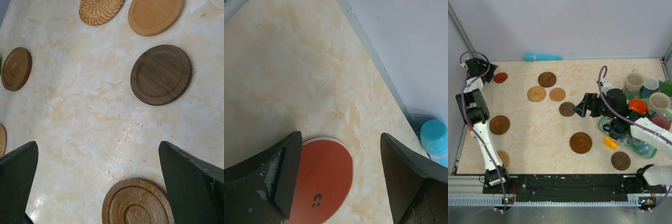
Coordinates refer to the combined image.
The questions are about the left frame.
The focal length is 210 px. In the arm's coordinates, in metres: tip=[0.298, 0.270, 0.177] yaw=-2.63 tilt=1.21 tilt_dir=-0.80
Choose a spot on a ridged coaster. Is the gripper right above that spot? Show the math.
Ridged coaster: pixel (138, 206)
Where the gripper would land: (166, 157)
Error right in the image: about -0.043 m
Error up in the image: about -0.066 m
Image right, in the arm's axes = (cos(yaw), sin(yaw)) = (cos(-2.63), sin(-2.63)) = (-0.872, -0.490)
Image up, in the arm's axes = (-sin(yaw), cos(yaw)) = (0.490, -0.872)
Move = error right * image right + error up * image up = -0.043 * (-0.872, -0.490) + (-0.066) * (0.490, -0.872) = (0.005, 0.079) m
New position = tip + move = (0.298, 0.270) + (0.005, 0.079) = (0.303, 0.349) m
Distance to move = sqrt(0.005^2 + 0.079^2) = 0.079 m
Lined up (within 0.02 m)? 0.079 >= 0.02, so no
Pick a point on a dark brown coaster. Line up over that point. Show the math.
Dark brown coaster: pixel (161, 75)
Where the gripper would land: (166, 157)
Error right in the image: about 0.005 m (measured parallel to the ground, though from here the point appears left of the landing spot)
Error up in the image: about 0.114 m
Image right, in the arm's axes = (cos(yaw), sin(yaw)) = (cos(-2.63), sin(-2.63)) = (-0.872, -0.490)
Image up, in the arm's axes = (-sin(yaw), cos(yaw)) = (0.490, -0.872)
Move = error right * image right + error up * image up = 0.005 * (-0.872, -0.490) + 0.114 * (0.490, -0.872) = (0.051, -0.102) m
New position = tip + move = (0.298, 0.270) + (0.051, -0.102) = (0.349, 0.168) m
Distance to move = sqrt(0.051^2 + (-0.102)^2) = 0.114 m
Already lined up (within 0.02 m)? 0.114 >= 0.02, so no
